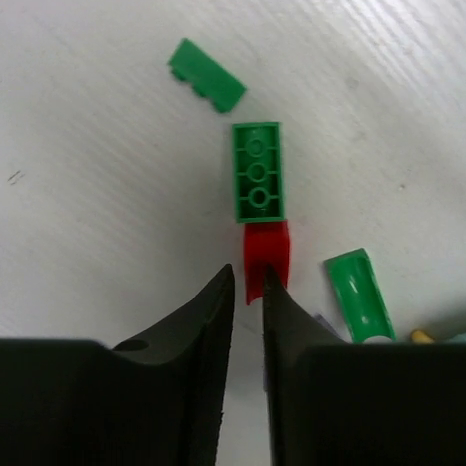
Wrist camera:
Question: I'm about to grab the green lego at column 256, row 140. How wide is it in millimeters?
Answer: 15 millimeters

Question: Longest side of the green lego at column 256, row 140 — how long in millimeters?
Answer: 31 millimeters

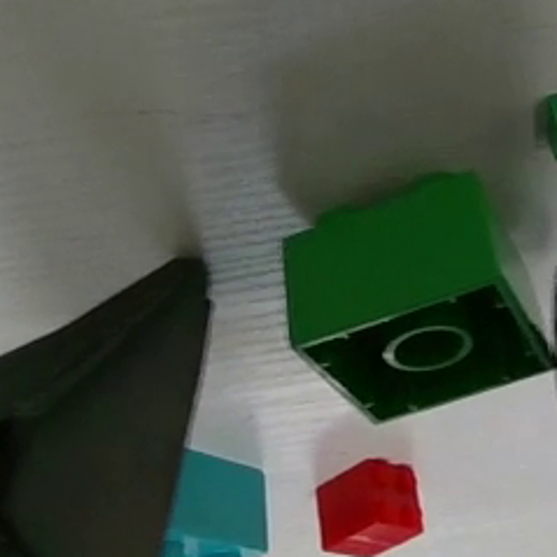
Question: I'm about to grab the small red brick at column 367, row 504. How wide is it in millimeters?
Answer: 24 millimeters

